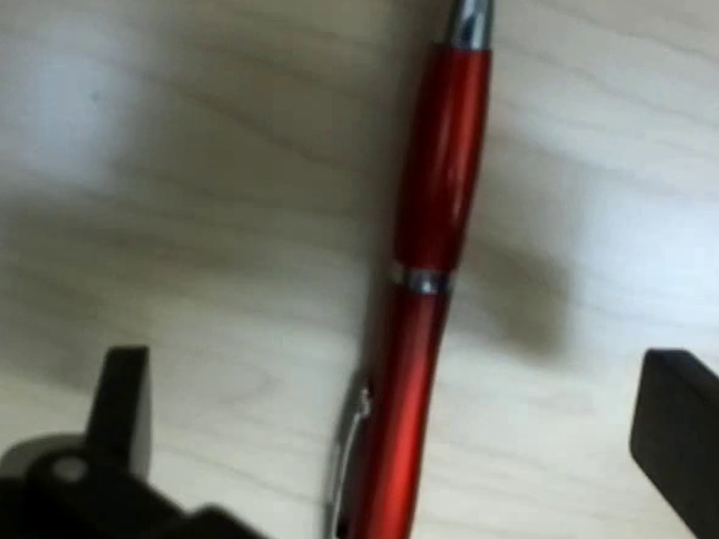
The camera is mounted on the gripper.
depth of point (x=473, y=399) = 18.7 centimeters
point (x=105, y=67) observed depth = 14.9 centimeters
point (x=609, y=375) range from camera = 19.1 centimeters
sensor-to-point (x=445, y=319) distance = 16.8 centimeters
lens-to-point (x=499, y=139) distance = 16.8 centimeters
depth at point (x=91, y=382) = 16.8 centimeters
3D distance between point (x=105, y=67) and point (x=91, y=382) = 6.0 centimeters
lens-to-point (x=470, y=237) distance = 17.4 centimeters
